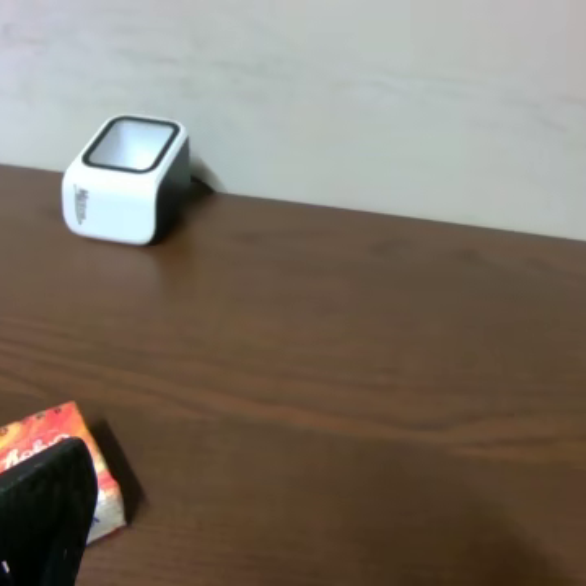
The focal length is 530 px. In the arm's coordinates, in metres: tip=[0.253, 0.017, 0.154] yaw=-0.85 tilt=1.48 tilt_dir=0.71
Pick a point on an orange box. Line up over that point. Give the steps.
Orange box: at (26, 437)
Spot straight below the gripper: below the picture
Offset right in the picture ≈ -0.149 m
Offset up in the picture ≈ 0.120 m
Picture right, in the arm's axes = (cos(yaw), sin(yaw)) = (cos(-0.85), sin(-0.85)) = (0.660, -0.751)
Picture up, in the arm's axes = (-sin(yaw), cos(yaw)) = (0.751, 0.660)
Move = offset right * picture right + offset up * picture up = -0.149 * (0.660, -0.751) + 0.120 * (0.751, 0.660) = (-0.008, 0.191) m
New position = tip + move = (0.253, 0.017) + (-0.008, 0.191) = (0.245, 0.208) m
Length of the move = sqrt((-0.008)^2 + 0.191^2) = 0.191 m
Already lined up (within 0.02 m)? 0.191 >= 0.02, so no
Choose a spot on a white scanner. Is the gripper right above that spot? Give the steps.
White scanner: at (126, 179)
Spot straight below the gripper: below the picture
Offset right in the picture ≈ -0.194 m
Offset up in the picture ≈ 0.381 m
Picture right, in the arm's axes = (cos(yaw), sin(yaw)) = (cos(-0.85), sin(-0.85)) = (0.660, -0.751)
Picture up, in the arm's axes = (-sin(yaw), cos(yaw)) = (0.751, 0.660)
Move = offset right * picture right + offset up * picture up = -0.194 * (0.660, -0.751) + 0.381 * (0.751, 0.660) = (0.158, 0.397) m
New position = tip + move = (0.253, 0.017) + (0.158, 0.397) = (0.411, 0.414) m
Length of the move = sqrt(0.158^2 + 0.397^2) = 0.427 m
Lined up (within 0.02 m)? 0.427 >= 0.02, so no
